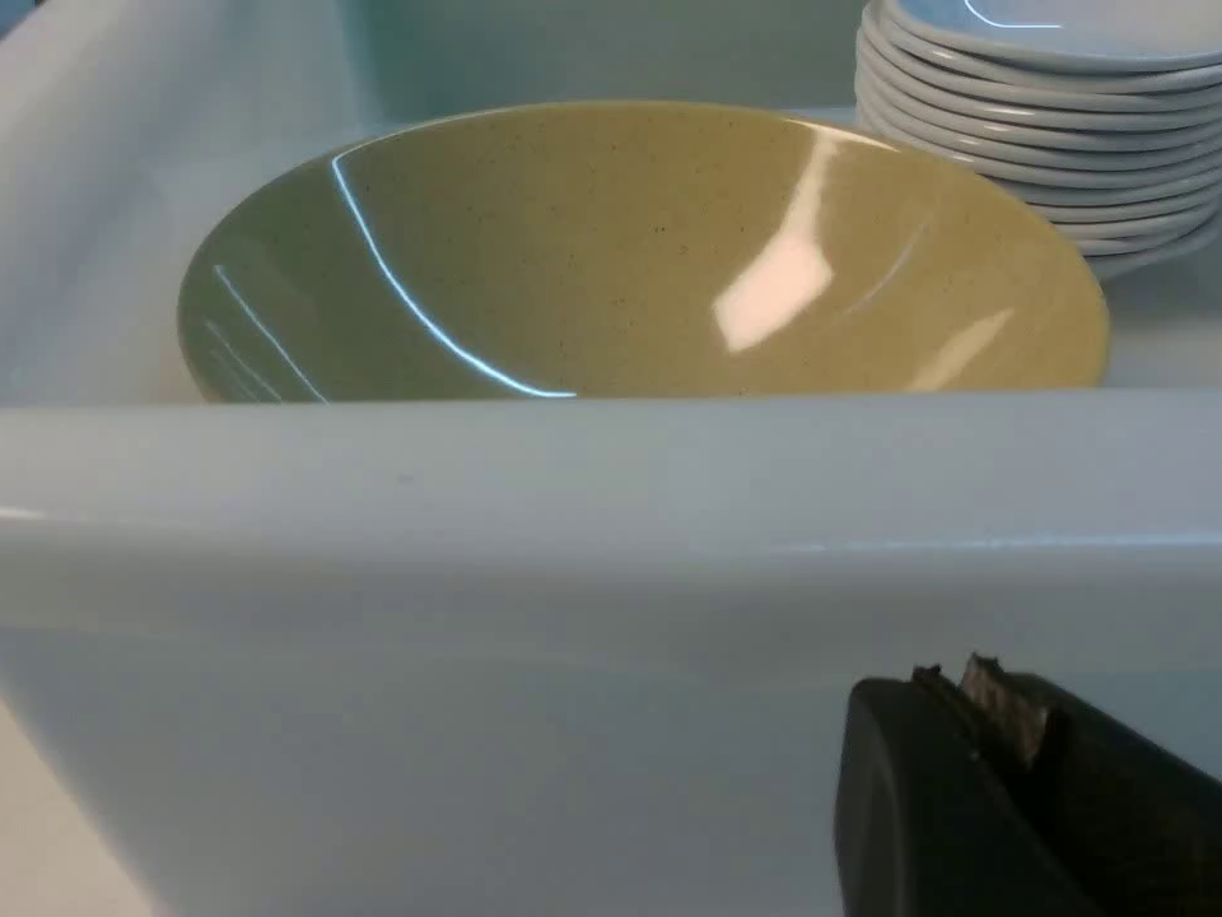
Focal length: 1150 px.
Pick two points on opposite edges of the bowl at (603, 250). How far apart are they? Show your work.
Physical size ≈ 21.0 cm
Edges: (194, 254), (1072, 244)
Size in pixels = √((1072 − 194)² + (254 − 244)²) = 878 px
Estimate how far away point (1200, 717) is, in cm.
15.2
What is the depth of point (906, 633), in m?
0.120
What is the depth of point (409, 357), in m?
0.322
